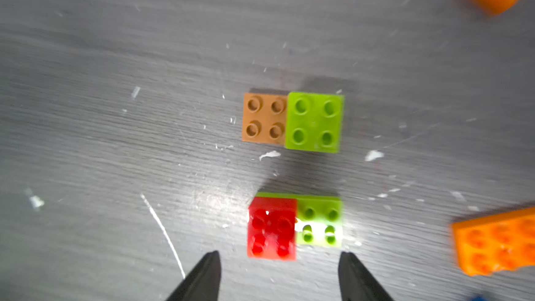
Question: Which direction, right or left, takes the gripper farther from the tan square studded brick located at <264, 118>?
Answer: right

Question: The orange oblong studded brick located at <513, 239> doesn't move. Which way, right or left, does the tan square studded brick located at <264, 118> need to travel in the image to reach it?
Answer: right

Question: Compared to the lime green oblong studded brick located at <320, 225>, which way vertically is the tan square studded brick located at <264, 118> in the image, down or up?
Answer: up

Question: Tell me whether the lime green square studded brick located at <315, 122> needs to go down or up in the image to reach the orange oblong studded brick located at <513, 239>.
Answer: down

Question: Which horizontal direction in the frame leads the red square studded plastic brick located at <272, 229> to the orange oblong studded brick located at <513, 239>?
Answer: right

